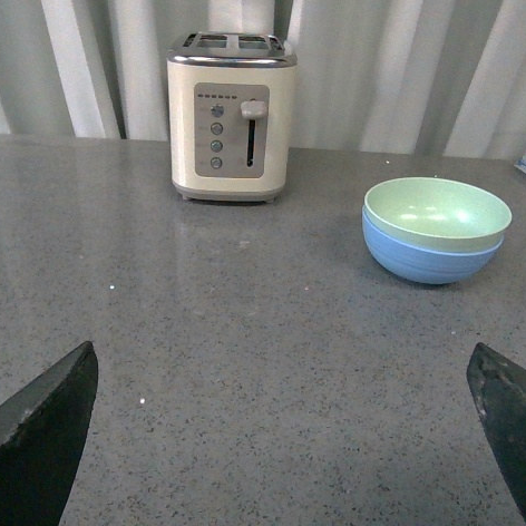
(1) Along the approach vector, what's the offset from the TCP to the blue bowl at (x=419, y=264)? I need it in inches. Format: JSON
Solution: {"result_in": 11.1}
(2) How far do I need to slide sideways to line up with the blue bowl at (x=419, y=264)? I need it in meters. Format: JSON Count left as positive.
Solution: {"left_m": -0.162}
